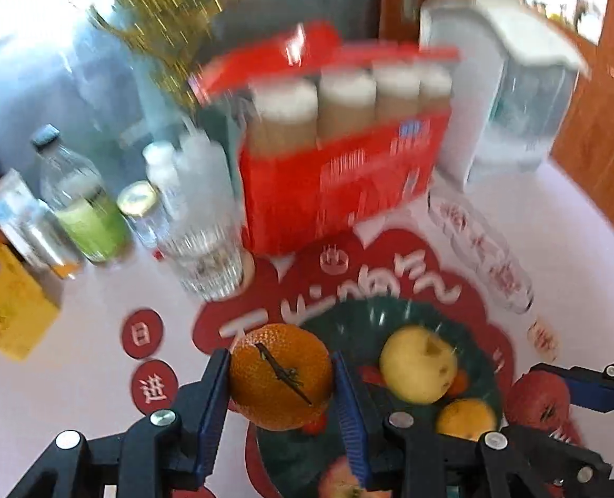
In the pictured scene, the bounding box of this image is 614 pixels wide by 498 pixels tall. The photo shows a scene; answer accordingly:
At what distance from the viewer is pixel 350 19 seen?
0.397m

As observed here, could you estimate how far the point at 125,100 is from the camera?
340 mm

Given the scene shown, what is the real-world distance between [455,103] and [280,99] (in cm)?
28.2

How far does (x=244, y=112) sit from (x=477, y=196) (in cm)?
39.9

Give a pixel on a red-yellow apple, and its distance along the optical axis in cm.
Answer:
[355, 495], 18.3 cm

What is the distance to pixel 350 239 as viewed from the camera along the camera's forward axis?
1.335ft

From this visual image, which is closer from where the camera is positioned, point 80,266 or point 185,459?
point 185,459

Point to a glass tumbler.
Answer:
(207,257)

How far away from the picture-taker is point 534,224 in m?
0.443

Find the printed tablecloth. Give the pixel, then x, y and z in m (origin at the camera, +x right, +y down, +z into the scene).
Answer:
[69, 393], at (-0.265, 0.159, 0.264)

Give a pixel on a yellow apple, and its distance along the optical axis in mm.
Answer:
(419, 364), 245 mm

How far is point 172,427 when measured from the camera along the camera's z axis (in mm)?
67

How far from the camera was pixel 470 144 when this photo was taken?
400mm

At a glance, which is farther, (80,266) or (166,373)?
(80,266)

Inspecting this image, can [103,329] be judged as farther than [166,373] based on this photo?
Yes

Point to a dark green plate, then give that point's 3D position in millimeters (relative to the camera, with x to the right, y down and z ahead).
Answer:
(305, 466), at (3, 186, 233)

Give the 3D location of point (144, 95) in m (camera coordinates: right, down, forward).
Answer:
(-0.204, -0.207, 0.350)

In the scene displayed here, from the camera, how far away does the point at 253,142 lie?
10.23 inches

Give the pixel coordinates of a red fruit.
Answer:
[536, 401]

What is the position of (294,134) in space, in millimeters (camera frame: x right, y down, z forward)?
(-9, -97, 261)

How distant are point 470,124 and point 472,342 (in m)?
0.286

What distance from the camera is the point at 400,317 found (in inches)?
12.47

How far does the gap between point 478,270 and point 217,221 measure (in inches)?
12.90
